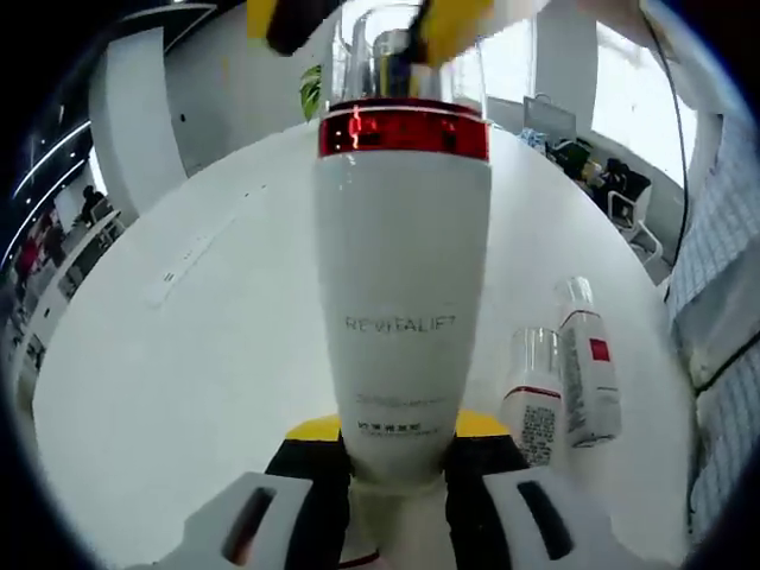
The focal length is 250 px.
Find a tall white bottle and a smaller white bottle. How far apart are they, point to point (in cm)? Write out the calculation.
Tall white bottle: at (401, 171), depth: about 4.1 cm
Smaller white bottle: at (531, 406), depth: about 9.7 cm
Offset across the image: about 9.7 cm
Depth offset = 9.7 - 4.1 = 5.6 cm
Straight-line distance = sqrt(offset across the image^2 + depth offset^2) = sqrt(9.7^2 + 5.6^2) = 11.2 cm
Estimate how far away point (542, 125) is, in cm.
146.4
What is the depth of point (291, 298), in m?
0.187
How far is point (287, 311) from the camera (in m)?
0.178
